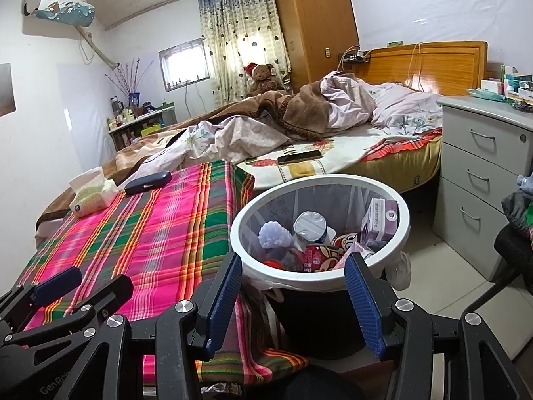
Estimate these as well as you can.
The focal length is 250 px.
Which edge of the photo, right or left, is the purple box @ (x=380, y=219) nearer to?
right
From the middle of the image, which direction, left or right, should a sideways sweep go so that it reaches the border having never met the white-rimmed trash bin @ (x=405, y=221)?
left
